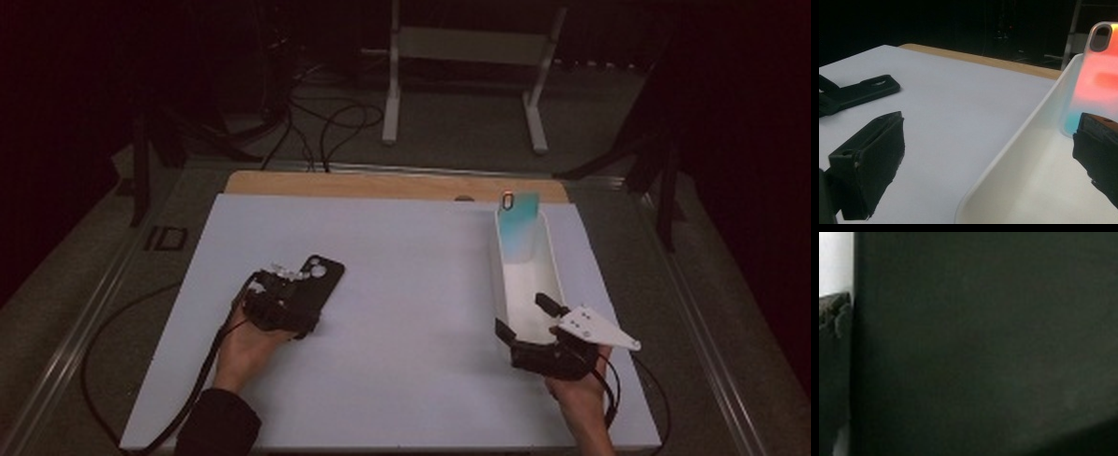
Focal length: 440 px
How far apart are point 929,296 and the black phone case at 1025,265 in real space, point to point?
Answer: approx. 2.5 centimetres
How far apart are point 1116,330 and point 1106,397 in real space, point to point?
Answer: approx. 1.6 centimetres
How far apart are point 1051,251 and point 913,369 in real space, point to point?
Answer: approx. 4.5 centimetres
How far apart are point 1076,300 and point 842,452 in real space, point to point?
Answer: approx. 6.6 centimetres
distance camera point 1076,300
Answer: approx. 10.5 centimetres
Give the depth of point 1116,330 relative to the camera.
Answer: approx. 10.2 centimetres
